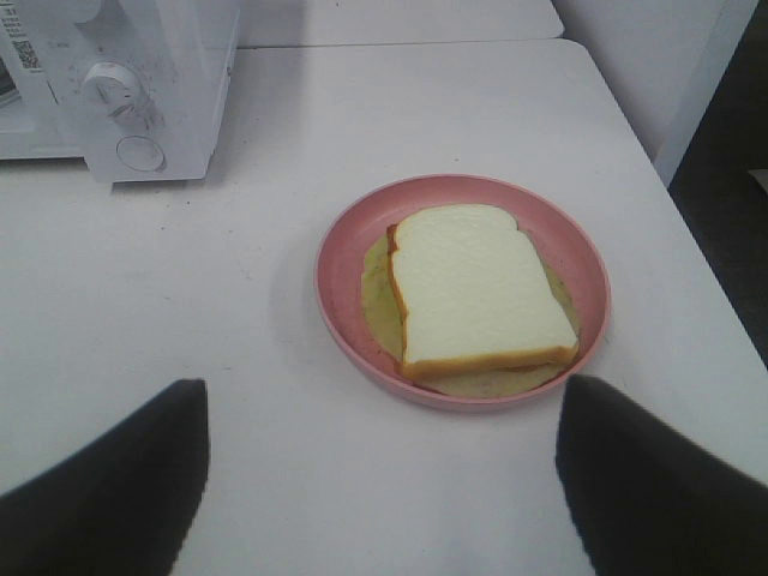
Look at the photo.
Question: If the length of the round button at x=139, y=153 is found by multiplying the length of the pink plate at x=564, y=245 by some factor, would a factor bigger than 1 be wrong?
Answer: Yes.

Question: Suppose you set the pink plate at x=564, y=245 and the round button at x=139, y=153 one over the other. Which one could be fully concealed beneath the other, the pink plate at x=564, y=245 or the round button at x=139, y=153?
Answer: The round button.

